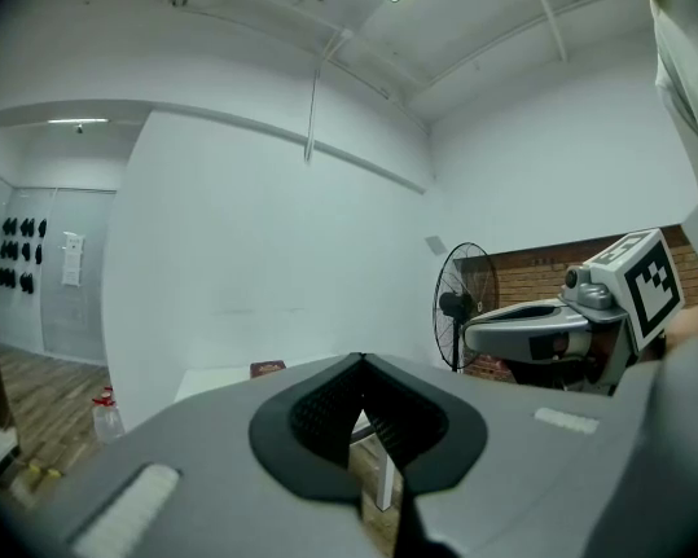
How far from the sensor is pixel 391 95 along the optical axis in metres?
1.45

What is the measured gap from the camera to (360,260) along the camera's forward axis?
1293 millimetres

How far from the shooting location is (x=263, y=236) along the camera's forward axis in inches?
37.53

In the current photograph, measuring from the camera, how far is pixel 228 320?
2.784ft

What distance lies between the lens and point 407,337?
4.977ft

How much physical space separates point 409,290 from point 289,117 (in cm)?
152.7

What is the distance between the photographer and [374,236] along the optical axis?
4.503ft

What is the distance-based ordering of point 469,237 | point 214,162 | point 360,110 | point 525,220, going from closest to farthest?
point 214,162 → point 525,220 → point 360,110 → point 469,237

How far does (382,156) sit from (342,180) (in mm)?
476

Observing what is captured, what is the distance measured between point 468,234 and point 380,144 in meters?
1.09

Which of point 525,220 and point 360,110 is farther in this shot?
point 360,110

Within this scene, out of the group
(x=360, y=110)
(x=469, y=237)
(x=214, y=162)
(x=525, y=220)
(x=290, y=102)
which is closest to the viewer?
(x=214, y=162)

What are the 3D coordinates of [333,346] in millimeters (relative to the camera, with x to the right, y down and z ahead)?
(-95, 406, 1151)

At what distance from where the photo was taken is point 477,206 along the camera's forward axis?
57.22 inches

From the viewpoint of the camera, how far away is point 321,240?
3.737 feet

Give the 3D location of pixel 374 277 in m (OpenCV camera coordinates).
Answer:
(0.181, -0.008, 1.355)

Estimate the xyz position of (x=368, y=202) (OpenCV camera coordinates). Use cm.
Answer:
(14.0, -55.9, 135.3)

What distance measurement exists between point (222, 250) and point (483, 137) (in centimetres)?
226.1

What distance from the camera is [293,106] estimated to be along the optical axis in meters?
0.98

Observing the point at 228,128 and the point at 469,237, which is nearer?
the point at 228,128

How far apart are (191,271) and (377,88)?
6.882 feet

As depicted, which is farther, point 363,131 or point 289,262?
point 363,131

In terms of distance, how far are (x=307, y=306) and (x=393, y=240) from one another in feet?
2.73
